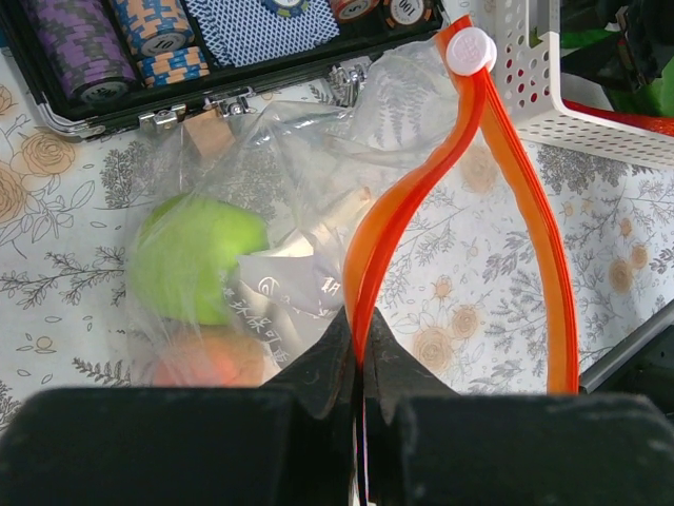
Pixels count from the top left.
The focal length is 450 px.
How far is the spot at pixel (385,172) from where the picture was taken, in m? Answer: Roughly 0.373 m.
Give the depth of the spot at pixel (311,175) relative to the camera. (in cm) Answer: Around 34.8 cm.
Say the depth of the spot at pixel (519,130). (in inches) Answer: Roughly 16.1 in.
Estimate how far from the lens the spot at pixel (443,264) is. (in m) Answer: Maybe 0.390 m.
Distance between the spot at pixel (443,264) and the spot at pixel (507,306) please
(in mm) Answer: They're about 81 mm apart.
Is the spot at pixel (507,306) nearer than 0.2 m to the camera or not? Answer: No
